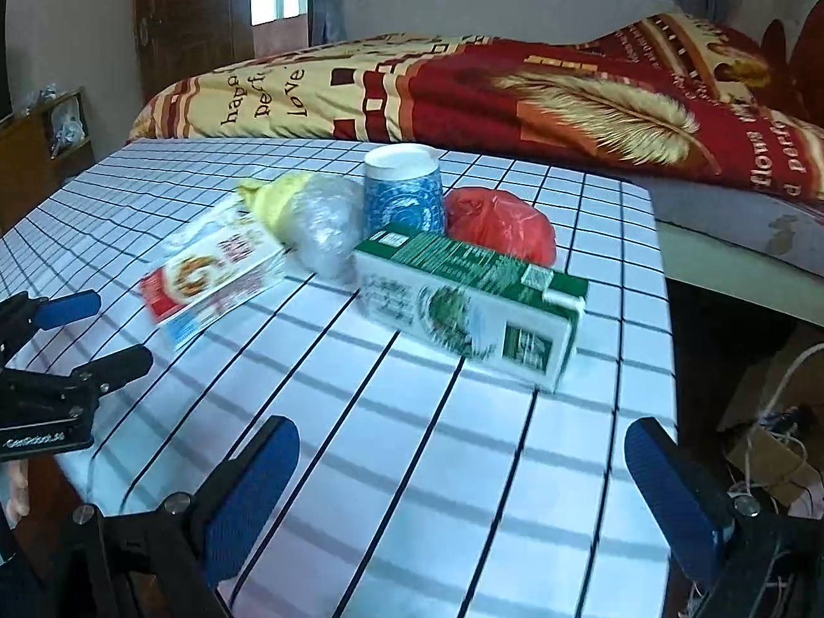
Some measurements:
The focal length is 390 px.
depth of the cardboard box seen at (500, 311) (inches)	7.5
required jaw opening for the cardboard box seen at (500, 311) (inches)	2.4
